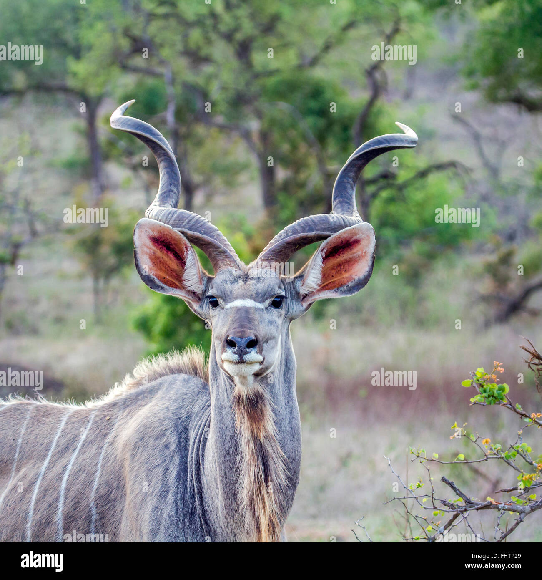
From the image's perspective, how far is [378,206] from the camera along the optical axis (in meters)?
14.7

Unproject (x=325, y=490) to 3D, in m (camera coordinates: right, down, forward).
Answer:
(0.57, 2.10, 7.66)

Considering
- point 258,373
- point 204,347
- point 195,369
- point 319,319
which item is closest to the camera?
point 258,373

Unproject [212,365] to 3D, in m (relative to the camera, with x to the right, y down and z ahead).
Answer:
(-0.32, 0.42, 4.03)

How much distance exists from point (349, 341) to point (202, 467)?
816cm

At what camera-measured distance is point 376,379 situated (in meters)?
10.4

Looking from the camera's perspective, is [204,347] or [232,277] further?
[204,347]

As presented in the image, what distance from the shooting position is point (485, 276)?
1386 cm

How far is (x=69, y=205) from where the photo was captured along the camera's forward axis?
19453 millimetres

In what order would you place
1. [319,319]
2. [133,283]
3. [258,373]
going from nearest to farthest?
[258,373] → [319,319] → [133,283]

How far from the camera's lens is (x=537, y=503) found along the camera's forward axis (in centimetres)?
405

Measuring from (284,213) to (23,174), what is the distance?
5.75 metres

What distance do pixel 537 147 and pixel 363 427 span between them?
10561mm

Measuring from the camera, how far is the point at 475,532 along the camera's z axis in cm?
618

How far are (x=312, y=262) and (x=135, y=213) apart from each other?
11.6m

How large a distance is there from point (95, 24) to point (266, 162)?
4.85 meters

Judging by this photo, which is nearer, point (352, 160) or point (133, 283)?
point (352, 160)

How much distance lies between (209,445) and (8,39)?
1806 cm

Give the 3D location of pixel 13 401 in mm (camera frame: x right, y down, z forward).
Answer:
(-1761, 764, 5016)

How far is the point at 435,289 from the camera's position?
14773 mm

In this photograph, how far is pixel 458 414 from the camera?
9.38m

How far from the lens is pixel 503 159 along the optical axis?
2514 cm
